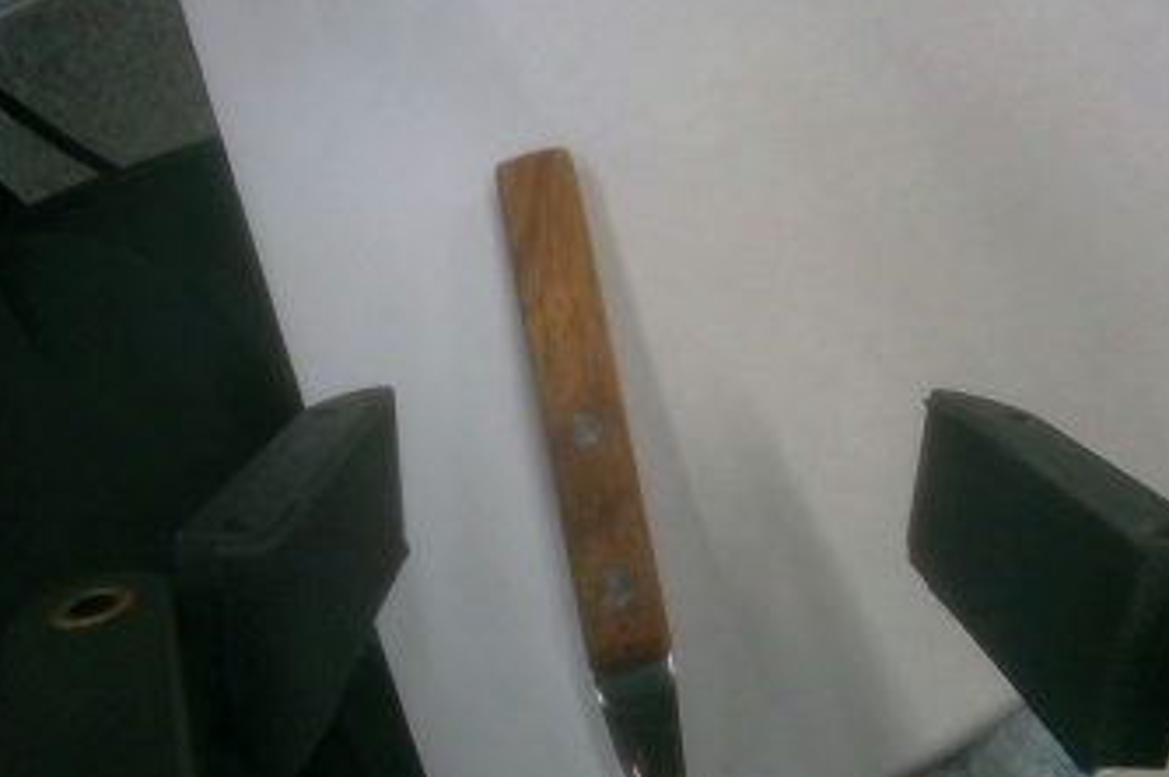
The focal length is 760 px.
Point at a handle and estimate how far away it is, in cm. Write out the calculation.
Pixel: (610, 554)
Opposite edges: (543, 416), (622, 400)
Apparent size = √((622 - 543)² + (416 - 400)²) = 81 px
True size ≈ 1.4 cm
Depth = focal length · true size / apparent size = 760 · 1.4 / 81 = 13.1 cm
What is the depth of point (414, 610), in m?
0.140
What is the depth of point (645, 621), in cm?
11.6
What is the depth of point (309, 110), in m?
0.172
